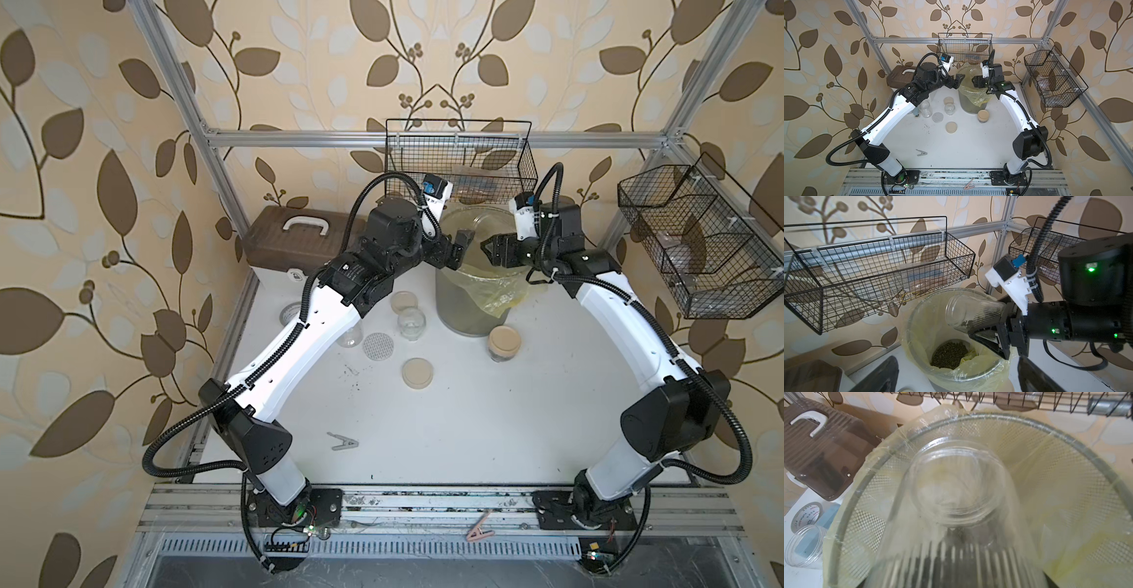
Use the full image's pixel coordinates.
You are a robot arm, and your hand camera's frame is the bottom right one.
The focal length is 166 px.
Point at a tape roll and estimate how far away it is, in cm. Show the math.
Pixel: (808, 514)
Edge pixels: (791, 522), (822, 508)
Apparent span = sqrt((822 - 791)^2 + (522 - 508)^2) = 34 px
Real span ≈ 10.2 cm
Distance = focal length * real span / apparent span = 166 * 10.2 / 34 = 49.8 cm
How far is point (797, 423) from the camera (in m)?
0.451
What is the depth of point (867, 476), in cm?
21.1
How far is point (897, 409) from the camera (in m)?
0.445
